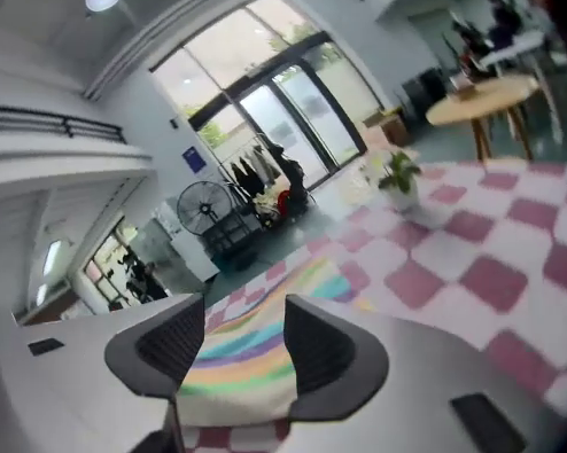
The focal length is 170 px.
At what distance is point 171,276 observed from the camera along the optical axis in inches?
113.71

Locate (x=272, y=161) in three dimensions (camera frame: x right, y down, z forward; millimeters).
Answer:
(-171, -1181, 3009)

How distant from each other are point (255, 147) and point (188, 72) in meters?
2.334

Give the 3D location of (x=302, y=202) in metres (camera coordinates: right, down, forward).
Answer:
(0.336, -0.413, 3.035)

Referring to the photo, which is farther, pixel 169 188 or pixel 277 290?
pixel 169 188

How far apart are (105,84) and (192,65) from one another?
76.04 inches

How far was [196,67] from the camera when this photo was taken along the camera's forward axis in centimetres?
242.2

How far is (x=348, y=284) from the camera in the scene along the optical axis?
29.3 cm

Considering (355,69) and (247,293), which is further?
(355,69)

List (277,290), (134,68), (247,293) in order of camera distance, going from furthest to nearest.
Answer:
1. (134,68)
2. (247,293)
3. (277,290)

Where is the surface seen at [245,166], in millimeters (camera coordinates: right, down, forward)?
(-643, -1033, 2826)

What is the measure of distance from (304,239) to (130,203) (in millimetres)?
3591

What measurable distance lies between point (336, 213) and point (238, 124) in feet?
8.145

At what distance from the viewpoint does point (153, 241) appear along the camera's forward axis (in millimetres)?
2654

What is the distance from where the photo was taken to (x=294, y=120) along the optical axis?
120.80 inches

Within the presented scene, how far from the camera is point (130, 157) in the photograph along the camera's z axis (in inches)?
79.82

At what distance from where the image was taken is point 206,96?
2.653m

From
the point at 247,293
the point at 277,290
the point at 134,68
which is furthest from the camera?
the point at 134,68

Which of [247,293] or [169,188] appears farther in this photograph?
[169,188]

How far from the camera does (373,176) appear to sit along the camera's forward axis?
32.5 cm

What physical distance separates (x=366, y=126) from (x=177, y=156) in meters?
3.531

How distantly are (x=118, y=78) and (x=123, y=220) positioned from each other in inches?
134.57

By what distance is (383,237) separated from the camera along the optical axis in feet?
1.102
